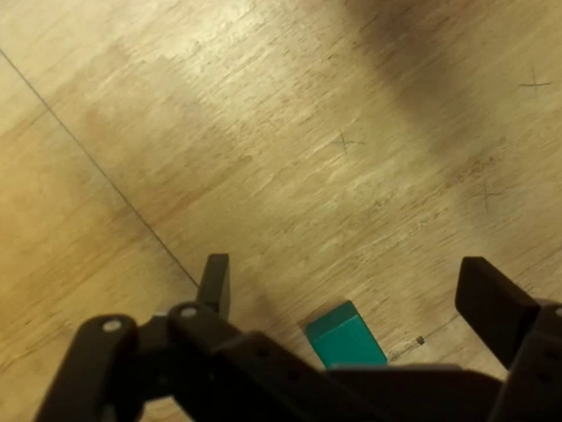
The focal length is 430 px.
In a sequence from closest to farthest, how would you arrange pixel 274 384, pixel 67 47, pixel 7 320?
pixel 274 384
pixel 67 47
pixel 7 320

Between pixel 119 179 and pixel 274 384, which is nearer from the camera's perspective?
pixel 274 384

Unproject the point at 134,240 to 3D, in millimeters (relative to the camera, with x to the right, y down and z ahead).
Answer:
(-86, 17, 249)

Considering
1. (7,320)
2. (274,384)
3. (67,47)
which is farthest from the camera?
(7,320)

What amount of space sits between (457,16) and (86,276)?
0.845ft

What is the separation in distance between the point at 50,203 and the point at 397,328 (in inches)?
8.62

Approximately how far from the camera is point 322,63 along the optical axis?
24.0 centimetres

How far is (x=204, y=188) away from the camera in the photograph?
0.809 feet

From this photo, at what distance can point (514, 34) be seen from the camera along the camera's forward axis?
0.798 ft

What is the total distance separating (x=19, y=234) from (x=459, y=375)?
0.799ft

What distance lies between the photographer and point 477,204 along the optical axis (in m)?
0.257

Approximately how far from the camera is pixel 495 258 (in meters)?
0.262

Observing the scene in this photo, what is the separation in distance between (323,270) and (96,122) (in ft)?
0.511

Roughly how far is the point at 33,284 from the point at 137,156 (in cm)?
9.9

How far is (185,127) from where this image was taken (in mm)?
241

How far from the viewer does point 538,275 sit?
0.871 ft

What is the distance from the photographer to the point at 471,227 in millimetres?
259

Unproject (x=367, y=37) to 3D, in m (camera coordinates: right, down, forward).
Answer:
(0.048, -0.096, 0.239)

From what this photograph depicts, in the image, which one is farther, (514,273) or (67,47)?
(514,273)

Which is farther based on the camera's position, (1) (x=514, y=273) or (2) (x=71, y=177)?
(1) (x=514, y=273)

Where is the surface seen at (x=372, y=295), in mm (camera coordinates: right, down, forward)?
(55, 51, 262)

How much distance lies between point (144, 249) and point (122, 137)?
2.58 inches

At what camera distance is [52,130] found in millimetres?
237
